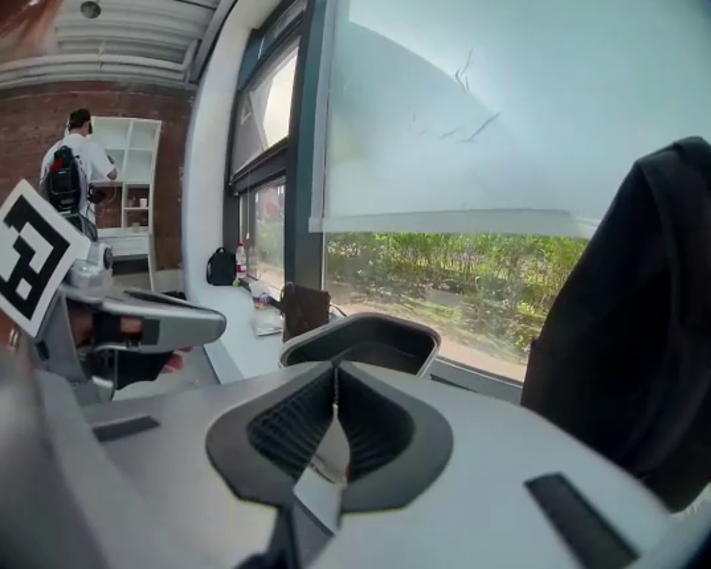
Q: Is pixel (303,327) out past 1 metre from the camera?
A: Nope.
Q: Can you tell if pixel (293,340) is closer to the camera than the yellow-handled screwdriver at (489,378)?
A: Not visible.
